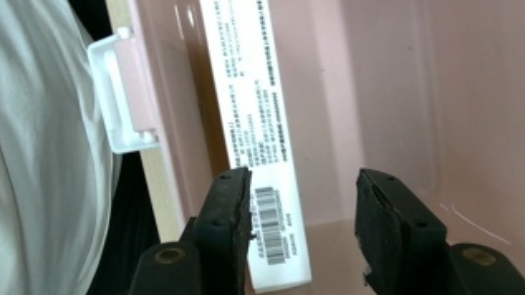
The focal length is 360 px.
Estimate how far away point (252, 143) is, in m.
0.160
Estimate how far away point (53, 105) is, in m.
0.271
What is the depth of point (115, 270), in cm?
33.9
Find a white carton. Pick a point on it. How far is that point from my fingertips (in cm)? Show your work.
Where the fingertips would meet: at (301, 194), depth: about 11.2 cm
White carton: at (252, 108), depth: about 15.7 cm
Ahead = object depth - fingertip depth = 15.7 - 11.2 = 4.5 cm
Right of the fingertips: about -1.8 cm
Down from the fingertips: about -3.5 cm
Total distance = sqrt(ahead^2 + right^2 + down^2) = sqrt(4.5^2 + (-1.8)^2 + (-3.5)^2) = 6.0 cm
